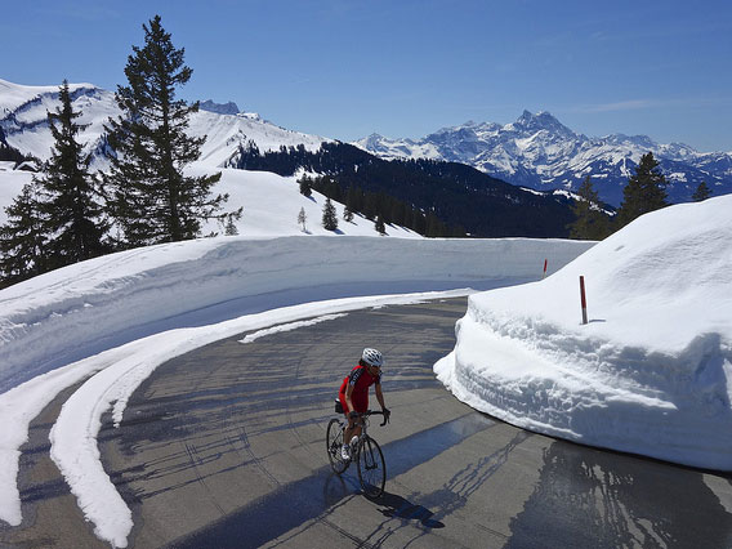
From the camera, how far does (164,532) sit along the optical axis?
434 cm

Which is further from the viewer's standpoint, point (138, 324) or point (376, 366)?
point (138, 324)

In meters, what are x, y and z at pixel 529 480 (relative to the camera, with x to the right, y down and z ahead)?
(1.91, 2.41, 5.29)

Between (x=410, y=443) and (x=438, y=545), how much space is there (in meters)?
2.08

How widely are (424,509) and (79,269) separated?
11.8 m

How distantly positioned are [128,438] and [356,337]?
6.48 m

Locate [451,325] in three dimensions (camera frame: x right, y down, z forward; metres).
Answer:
(2.58, 1.53, 13.62)

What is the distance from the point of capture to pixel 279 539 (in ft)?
13.9

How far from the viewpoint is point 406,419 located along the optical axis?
7071 mm

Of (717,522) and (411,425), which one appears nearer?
(717,522)

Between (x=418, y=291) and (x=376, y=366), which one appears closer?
(x=376, y=366)

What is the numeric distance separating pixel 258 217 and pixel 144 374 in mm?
71792

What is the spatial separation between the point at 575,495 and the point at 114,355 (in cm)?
947

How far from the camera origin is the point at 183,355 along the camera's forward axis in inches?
403

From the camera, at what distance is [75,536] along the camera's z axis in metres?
4.26

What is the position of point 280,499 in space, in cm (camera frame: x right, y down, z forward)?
(-90, 238, 487)

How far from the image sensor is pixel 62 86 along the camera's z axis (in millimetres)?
24168

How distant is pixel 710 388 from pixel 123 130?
82.7ft

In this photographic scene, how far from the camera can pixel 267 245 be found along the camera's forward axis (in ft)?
58.1

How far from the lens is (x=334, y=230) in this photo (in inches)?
3107

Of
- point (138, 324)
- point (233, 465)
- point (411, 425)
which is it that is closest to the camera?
point (233, 465)

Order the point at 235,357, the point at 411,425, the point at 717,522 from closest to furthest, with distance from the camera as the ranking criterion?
the point at 717,522 < the point at 411,425 < the point at 235,357

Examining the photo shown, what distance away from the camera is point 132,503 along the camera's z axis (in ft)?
15.7
